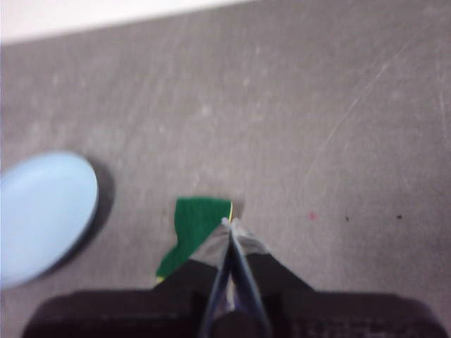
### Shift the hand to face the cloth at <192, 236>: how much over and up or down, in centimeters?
Left by 4.2 cm, then down by 12.2 cm

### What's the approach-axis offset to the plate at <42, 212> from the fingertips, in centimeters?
27.8 cm

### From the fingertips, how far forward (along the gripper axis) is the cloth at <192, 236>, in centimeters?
18.0 cm

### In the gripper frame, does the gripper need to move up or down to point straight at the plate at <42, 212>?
Down

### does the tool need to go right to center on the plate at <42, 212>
No

